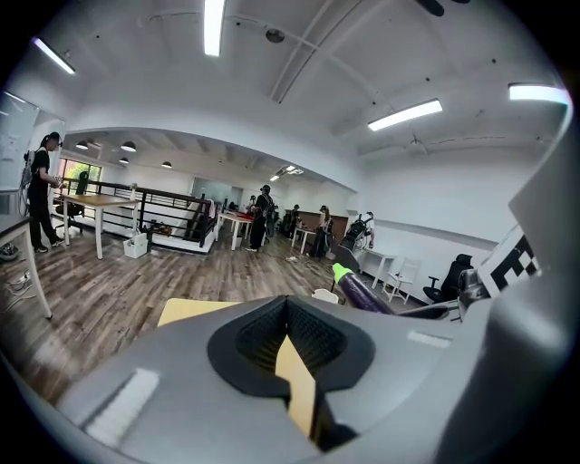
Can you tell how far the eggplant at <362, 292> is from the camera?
Maybe 151 mm.
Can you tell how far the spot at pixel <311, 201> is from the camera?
Maybe 5852 mm.
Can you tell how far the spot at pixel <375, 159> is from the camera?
Maybe 3272 mm.
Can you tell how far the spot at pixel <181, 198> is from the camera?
Maybe 2140 mm.
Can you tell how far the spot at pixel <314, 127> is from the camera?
Maybe 2804 mm.
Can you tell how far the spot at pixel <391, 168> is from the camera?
Maybe 2863 mm.
